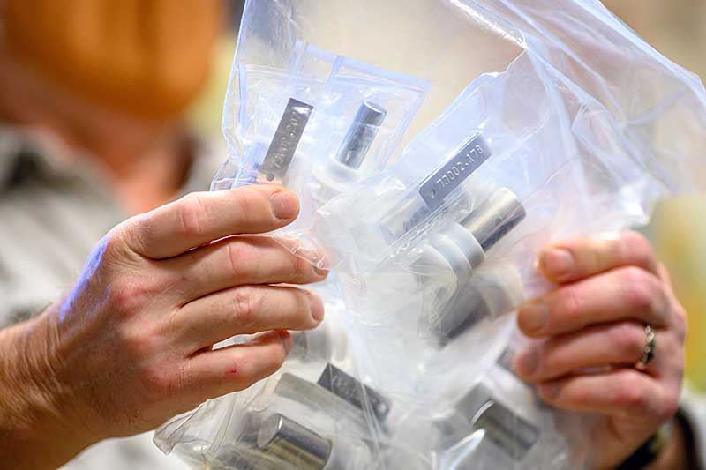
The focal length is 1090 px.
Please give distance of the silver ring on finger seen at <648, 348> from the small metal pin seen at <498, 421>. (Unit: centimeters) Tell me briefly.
Close to 8.8 cm.
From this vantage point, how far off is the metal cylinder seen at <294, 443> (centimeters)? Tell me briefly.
46.1 cm.
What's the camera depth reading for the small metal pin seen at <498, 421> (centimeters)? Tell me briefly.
Approximately 51.7 cm.
